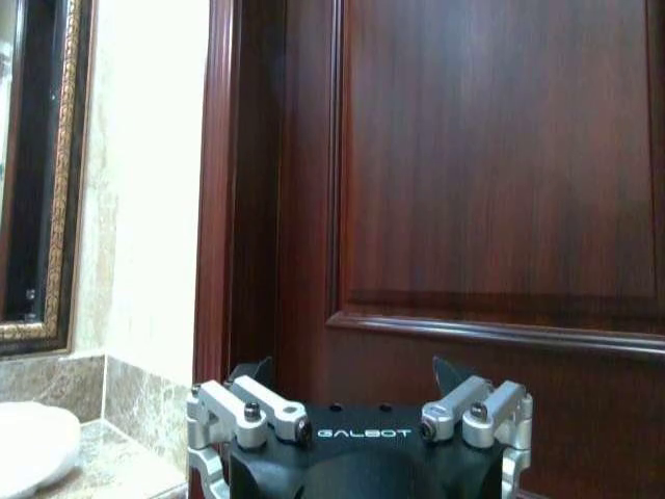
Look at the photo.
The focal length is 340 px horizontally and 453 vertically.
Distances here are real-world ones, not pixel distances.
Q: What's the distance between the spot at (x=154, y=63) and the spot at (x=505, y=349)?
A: ~0.896 m
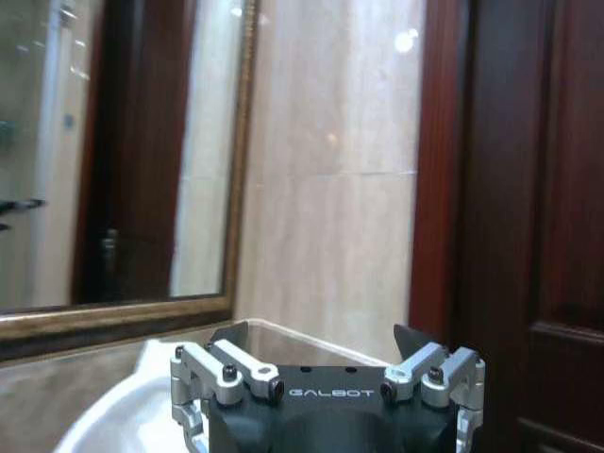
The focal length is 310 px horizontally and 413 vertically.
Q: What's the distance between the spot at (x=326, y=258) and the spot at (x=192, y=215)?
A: ~0.496 m
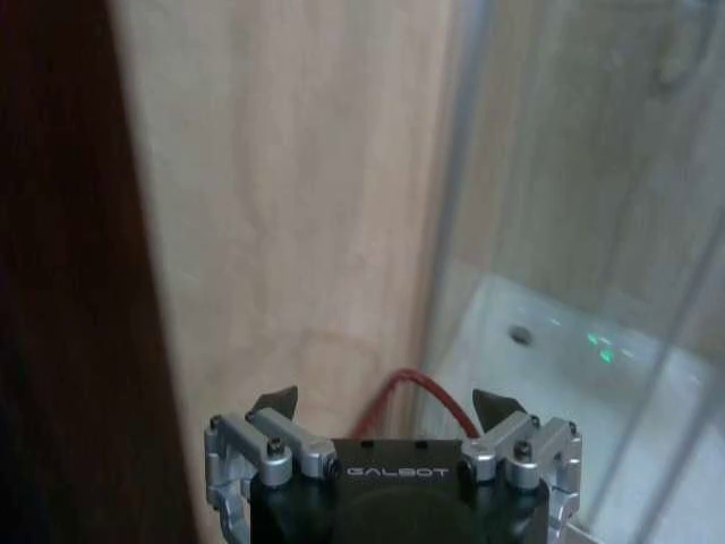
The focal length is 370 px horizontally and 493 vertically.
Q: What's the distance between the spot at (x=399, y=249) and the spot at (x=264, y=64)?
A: ~0.355 m
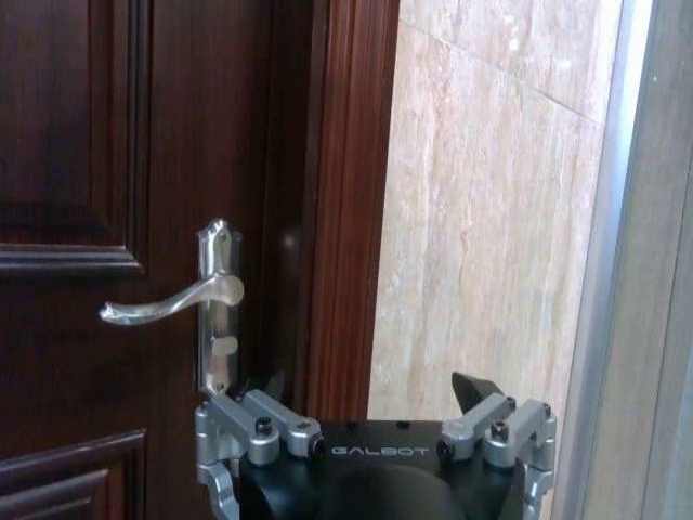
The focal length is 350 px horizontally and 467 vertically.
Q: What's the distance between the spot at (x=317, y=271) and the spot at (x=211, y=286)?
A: ~0.101 m
